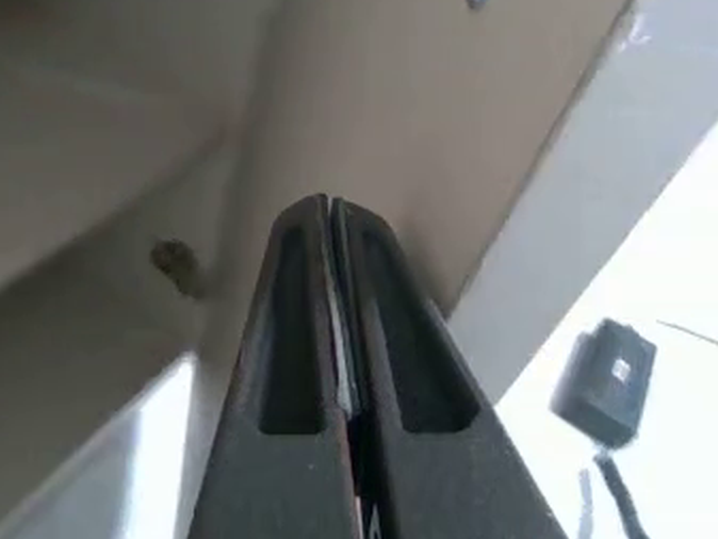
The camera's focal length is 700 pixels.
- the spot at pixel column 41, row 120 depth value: 47 cm.
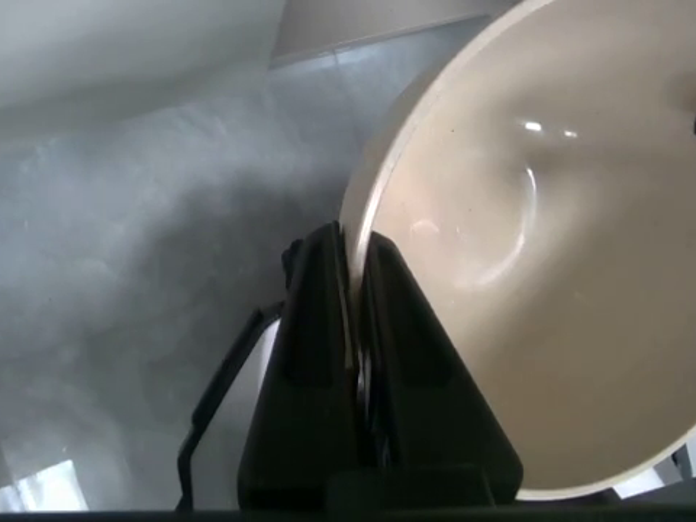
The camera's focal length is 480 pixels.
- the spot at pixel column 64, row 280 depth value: 53 cm.
